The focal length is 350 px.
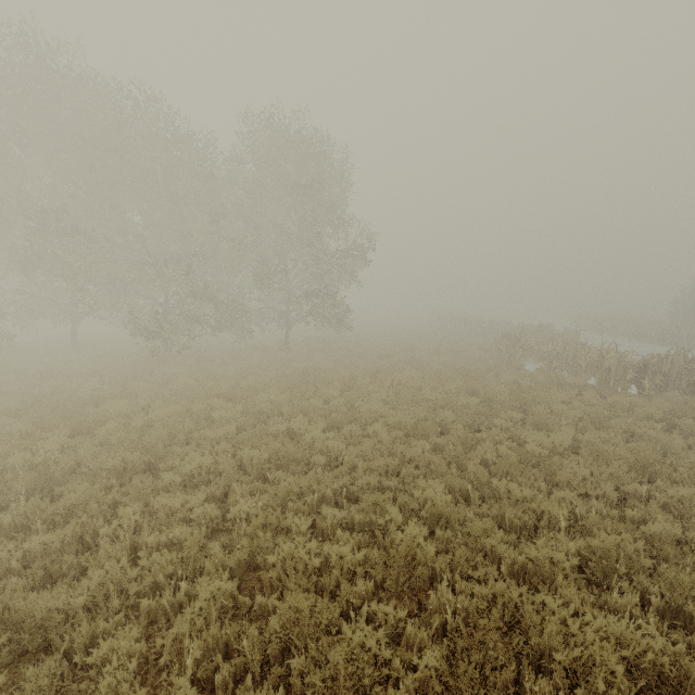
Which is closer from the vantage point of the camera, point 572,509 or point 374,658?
point 374,658

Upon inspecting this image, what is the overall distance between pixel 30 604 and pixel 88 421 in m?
6.95

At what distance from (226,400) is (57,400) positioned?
216 inches

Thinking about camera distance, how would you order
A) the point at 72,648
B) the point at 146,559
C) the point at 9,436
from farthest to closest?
1. the point at 9,436
2. the point at 146,559
3. the point at 72,648

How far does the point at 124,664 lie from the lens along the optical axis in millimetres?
3379

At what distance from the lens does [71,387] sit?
1353cm

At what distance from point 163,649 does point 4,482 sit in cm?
620

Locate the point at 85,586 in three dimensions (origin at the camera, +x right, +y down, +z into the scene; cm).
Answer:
(-306, 279, 405)

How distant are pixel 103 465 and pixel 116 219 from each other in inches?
735

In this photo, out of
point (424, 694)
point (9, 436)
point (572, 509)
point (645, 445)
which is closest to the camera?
point (424, 694)

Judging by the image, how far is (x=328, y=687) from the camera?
125 inches

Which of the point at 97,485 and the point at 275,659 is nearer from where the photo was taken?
the point at 275,659

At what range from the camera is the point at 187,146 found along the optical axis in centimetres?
1756

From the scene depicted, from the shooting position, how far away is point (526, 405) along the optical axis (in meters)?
11.1

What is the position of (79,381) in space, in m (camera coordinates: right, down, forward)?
(-11.15, 1.42, 14.47)

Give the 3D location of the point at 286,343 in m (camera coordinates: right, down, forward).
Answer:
(-4.16, -0.26, 23.55)

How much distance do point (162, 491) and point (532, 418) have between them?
9.28 m

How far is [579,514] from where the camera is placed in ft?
19.1

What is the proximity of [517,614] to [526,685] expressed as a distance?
76cm

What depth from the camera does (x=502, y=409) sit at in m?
10.3

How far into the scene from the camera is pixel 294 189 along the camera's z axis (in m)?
17.9

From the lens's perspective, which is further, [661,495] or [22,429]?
[22,429]

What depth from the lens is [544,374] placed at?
50.0 ft
